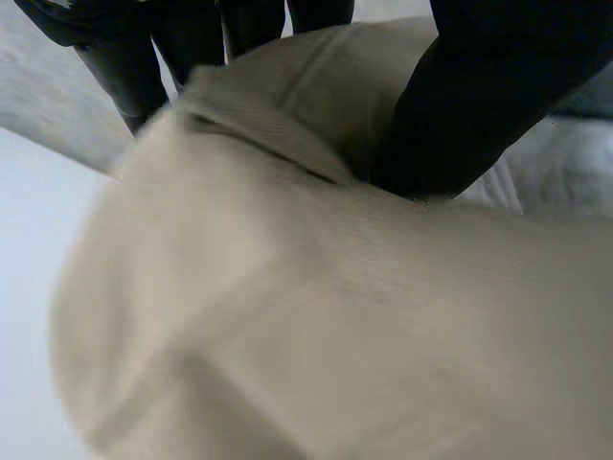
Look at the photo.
### The spot at pixel (x=78, y=172) is how far from the camera? I need it in inches. Roughly is fine. Tell me briefly.
Approximately 20 inches.

### From the spot at pixel (x=23, y=320), how far is the spot at pixel (x=78, y=172)? I need it in inches. Roughly is fine. Tell me briefly.
Around 9 inches.

### Find out if the spot at pixel (x=119, y=149) is farther than 30 inches from the camera
Answer yes or no.
no

### Does the spot at pixel (x=397, y=16) appear deeper in the image than the spot at pixel (x=23, y=320)? Answer yes or no.
yes

### What depth would a depth sensor at the camera report for the spot at pixel (x=78, y=134)? I need it in inches. Roughly is fine. Tell me briefly.
Looks like 21 inches.

### Who's farther from the camera here, the spot at pixel (x=21, y=114) or the spot at pixel (x=12, y=210)? Tell me briefly.
the spot at pixel (x=21, y=114)

